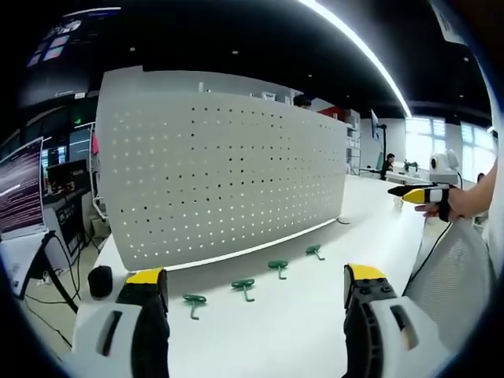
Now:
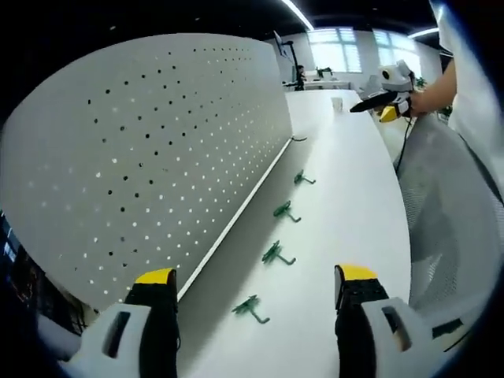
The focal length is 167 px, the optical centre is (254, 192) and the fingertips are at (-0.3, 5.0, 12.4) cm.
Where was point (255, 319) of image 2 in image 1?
[190, 313]
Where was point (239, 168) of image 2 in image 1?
[275, 216]
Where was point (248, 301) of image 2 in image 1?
[199, 300]
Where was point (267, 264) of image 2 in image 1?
[233, 291]
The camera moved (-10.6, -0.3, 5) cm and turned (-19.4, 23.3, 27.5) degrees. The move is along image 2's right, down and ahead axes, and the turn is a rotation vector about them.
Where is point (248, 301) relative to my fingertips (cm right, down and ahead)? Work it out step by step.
In image 1: (199, 300)
Lens distortion: significant, but it mostly cancels in the depth
Corrected for the turn = (199, 300) rotated by (19.4, -23.3, -27.5) degrees = (177, 271)
Disparity in x = 177 - 248 = -71 px
Pixels from centre = 177 - 254 = -77 px
Depth = (focal length · move right - pixels from centre · move ahead) / disparity = (167 · (-10.6) - (-77) · 5) / (-71) = (-1770.2 - (-385)) / (-71) = -1385.2 / (-71) = 19.5 cm
Right of the camera ≈ -0.8 cm
Down from the camera ≈ 15.1 cm
Offset = (right, down, depth) - fingertips = (-0.8, 15.1, 19.5) - (-0.3, 5.0, 12.4) = (-0.5, 10.1, 7.1) cm
Is that point where the fingertips would close? no
